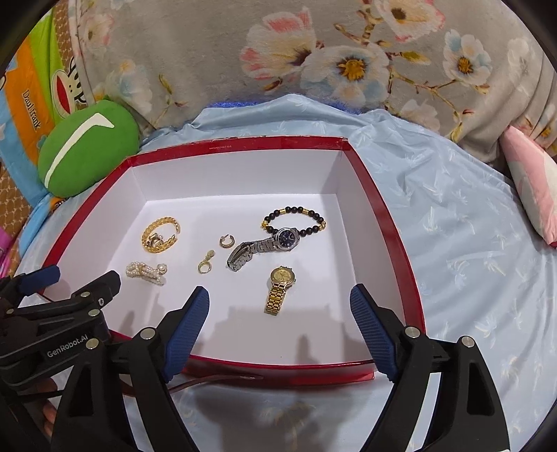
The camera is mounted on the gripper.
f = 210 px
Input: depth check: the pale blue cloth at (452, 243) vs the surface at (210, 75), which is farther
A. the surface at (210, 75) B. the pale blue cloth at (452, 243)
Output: A.
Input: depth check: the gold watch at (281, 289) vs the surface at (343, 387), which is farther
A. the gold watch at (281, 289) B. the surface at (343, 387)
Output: A.
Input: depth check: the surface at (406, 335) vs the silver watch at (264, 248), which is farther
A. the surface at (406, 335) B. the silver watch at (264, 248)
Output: B.
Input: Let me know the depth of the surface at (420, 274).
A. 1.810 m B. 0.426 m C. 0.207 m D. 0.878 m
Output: C.
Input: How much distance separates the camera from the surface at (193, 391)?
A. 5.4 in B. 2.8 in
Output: A.
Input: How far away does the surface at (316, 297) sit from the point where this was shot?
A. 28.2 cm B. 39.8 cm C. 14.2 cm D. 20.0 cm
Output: D.
